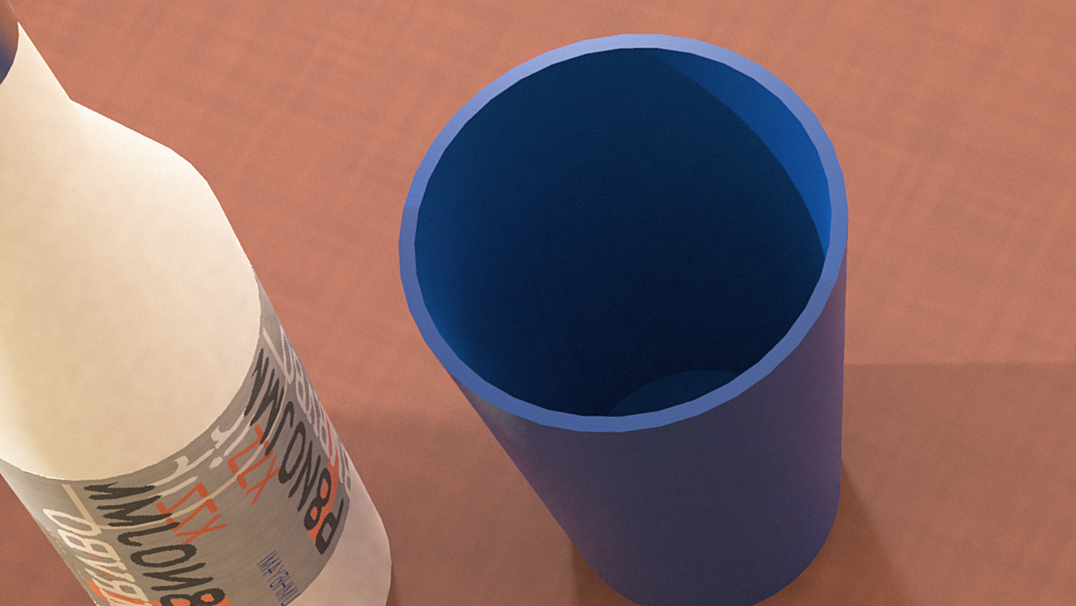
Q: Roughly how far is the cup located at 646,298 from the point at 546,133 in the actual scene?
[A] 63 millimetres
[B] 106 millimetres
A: [A] 63 millimetres
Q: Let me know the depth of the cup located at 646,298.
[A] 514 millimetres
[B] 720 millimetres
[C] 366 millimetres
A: [B] 720 millimetres
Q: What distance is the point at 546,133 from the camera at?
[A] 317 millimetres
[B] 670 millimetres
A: [B] 670 millimetres
